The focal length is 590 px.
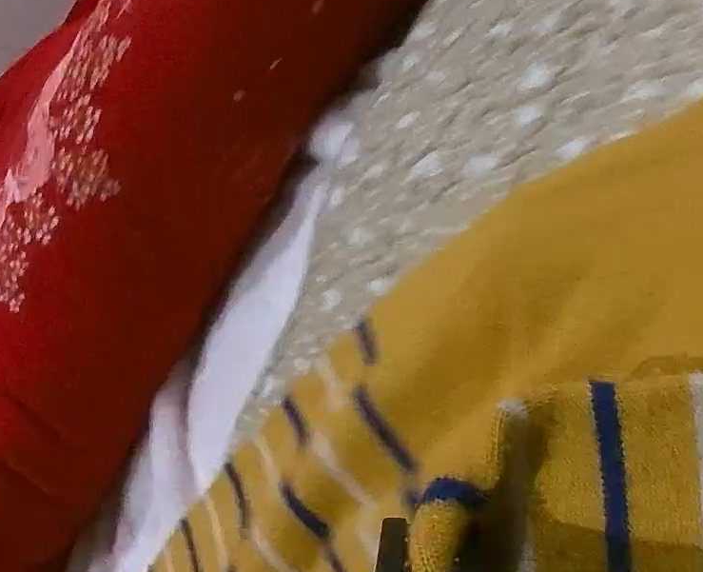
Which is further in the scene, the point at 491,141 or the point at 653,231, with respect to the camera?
the point at 491,141

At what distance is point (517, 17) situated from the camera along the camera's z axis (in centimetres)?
24.7

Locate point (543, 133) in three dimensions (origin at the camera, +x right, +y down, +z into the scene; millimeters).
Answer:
(69, -58, 206)

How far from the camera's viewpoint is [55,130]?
0.866 ft

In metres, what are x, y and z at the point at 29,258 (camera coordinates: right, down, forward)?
(-0.158, -0.019, 0.258)

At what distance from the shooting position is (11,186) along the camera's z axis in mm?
272

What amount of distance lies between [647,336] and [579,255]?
3.2 centimetres

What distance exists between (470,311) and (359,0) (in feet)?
0.653

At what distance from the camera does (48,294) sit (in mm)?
257

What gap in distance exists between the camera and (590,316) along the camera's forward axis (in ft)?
0.452

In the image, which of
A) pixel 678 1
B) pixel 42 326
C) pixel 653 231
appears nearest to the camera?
pixel 653 231

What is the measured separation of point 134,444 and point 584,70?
0.280 m

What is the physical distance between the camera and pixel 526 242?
154 mm

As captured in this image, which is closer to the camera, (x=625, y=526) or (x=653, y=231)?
(x=625, y=526)

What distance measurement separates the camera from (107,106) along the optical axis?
0.847 ft

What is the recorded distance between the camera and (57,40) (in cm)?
60.1

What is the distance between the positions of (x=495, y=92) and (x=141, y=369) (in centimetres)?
20.9
